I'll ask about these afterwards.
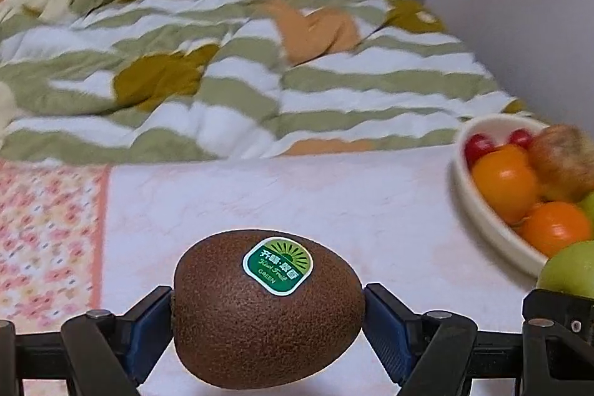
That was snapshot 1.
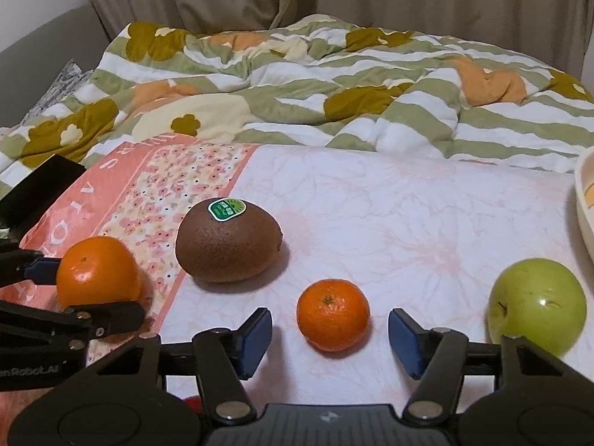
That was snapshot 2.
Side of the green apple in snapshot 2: right.
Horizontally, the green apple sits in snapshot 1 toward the right.
